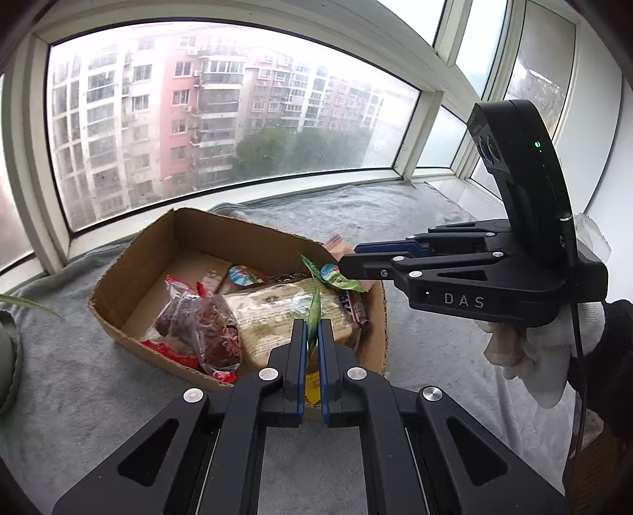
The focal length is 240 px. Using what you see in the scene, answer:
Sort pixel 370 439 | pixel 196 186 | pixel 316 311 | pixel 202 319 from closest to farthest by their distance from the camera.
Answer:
1. pixel 370 439
2. pixel 316 311
3. pixel 202 319
4. pixel 196 186

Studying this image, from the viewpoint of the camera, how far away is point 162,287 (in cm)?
24.0

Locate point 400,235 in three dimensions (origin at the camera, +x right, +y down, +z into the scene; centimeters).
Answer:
(17.1, -5.4, 45.0)

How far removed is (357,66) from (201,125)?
0.33 metres

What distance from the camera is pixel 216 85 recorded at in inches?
10.11

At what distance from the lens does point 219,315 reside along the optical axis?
17.2cm

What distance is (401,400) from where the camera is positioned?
0.217 ft

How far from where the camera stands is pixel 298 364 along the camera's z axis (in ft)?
0.28

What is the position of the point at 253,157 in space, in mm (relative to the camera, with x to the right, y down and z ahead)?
(-102, -185, 390)

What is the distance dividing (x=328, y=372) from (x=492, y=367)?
329mm

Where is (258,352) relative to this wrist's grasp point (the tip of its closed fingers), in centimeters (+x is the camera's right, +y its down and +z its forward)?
(-4.2, 3.6, 5.1)

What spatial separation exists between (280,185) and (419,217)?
33.8 centimetres

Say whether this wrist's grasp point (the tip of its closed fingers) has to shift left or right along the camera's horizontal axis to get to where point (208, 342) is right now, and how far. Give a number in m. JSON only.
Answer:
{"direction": "left", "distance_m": 0.073}

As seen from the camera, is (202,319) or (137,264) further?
(137,264)

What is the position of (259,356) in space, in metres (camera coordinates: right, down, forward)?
(-0.042, 0.073, 0.180)

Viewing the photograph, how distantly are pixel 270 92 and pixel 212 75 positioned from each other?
0.345 feet

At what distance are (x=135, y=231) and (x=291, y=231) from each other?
0.24m

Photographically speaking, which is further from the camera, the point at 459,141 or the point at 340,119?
the point at 459,141

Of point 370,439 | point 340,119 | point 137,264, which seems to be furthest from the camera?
point 340,119

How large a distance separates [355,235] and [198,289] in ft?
0.99

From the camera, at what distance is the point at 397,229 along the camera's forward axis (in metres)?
0.47

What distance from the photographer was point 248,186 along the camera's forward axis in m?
0.41

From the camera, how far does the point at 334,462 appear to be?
0.513ft

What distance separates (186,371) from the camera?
0.14 m

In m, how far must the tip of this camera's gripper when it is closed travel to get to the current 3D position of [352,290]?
0.13

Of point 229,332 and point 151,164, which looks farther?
point 151,164

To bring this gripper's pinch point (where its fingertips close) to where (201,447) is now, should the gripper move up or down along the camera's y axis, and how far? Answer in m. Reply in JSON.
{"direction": "down", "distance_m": 0.017}
